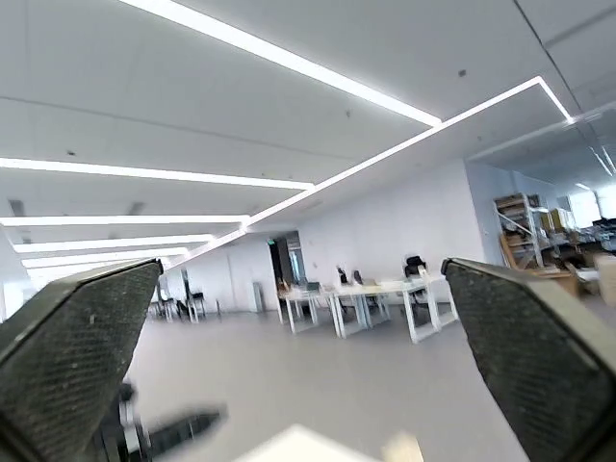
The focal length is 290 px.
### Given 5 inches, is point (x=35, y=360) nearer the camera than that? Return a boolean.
true

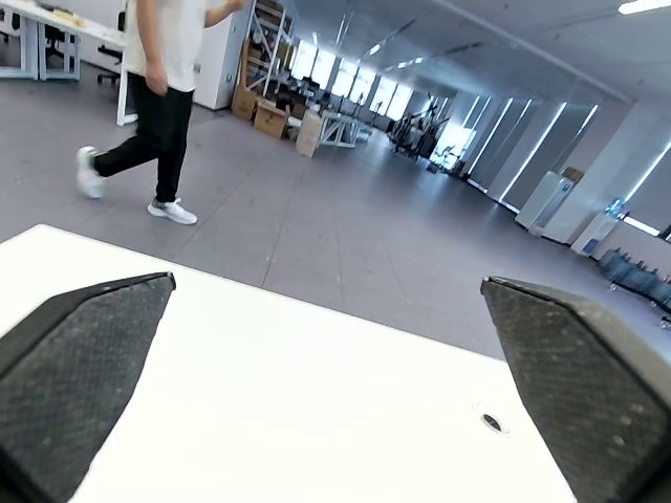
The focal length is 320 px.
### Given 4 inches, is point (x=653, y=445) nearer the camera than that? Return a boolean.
true

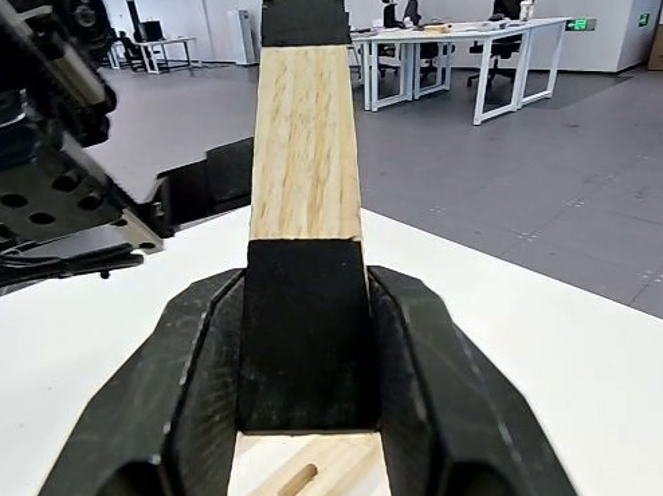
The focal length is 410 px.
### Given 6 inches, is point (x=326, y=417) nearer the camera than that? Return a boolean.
true

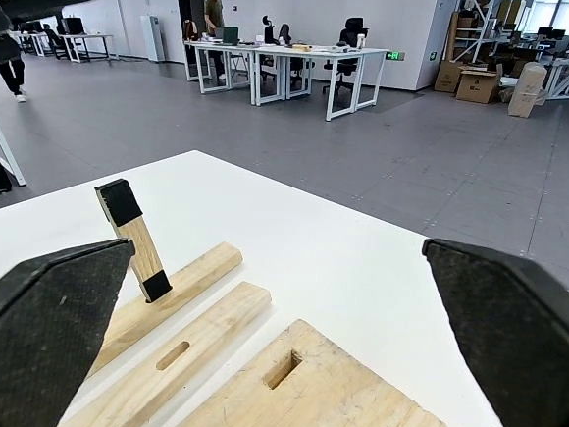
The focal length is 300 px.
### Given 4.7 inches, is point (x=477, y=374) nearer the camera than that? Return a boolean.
true

